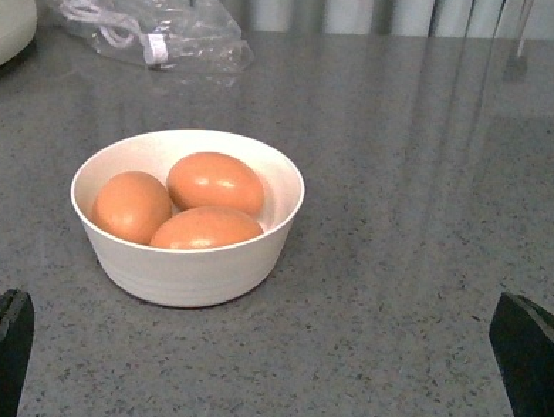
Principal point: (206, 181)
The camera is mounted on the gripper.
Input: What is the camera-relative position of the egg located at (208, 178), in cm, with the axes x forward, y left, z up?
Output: (31.0, -0.1, 0.2)
